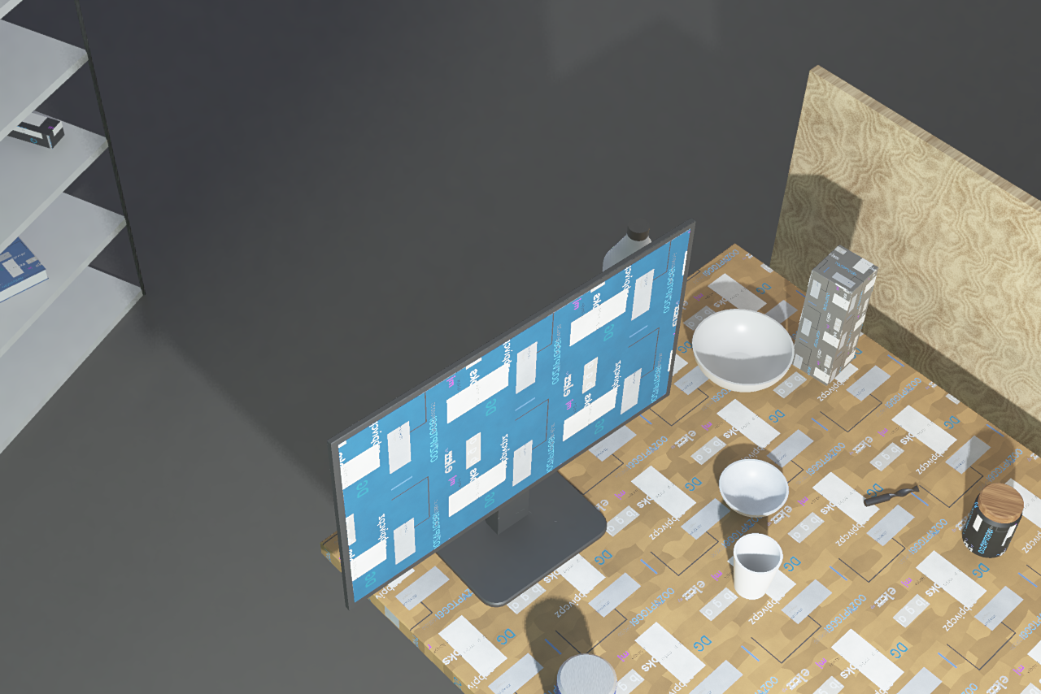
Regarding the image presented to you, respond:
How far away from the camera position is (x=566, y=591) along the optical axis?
2144 millimetres

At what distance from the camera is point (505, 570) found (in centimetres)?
215.1

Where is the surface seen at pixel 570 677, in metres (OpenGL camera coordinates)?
(0.061, -0.405, -1.934)

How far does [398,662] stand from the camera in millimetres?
2871

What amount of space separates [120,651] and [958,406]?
1.546m

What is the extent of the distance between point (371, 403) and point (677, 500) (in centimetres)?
115.5

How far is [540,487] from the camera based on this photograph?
7.363ft

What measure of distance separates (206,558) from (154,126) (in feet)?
4.165

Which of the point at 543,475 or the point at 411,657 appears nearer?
the point at 543,475

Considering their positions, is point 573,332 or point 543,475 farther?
point 543,475

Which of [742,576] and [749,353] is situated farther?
[749,353]

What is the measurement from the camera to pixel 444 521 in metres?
2.038

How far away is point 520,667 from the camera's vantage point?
2065 millimetres

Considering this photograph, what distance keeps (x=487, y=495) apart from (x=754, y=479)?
425mm

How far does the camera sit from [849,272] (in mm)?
2263

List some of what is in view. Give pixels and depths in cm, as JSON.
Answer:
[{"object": "box", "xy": [833, 314], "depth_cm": 228.8}]

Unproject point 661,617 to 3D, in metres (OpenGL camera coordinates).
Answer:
(0.190, -0.364, -2.120)

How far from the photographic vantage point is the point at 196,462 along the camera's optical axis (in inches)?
124.24
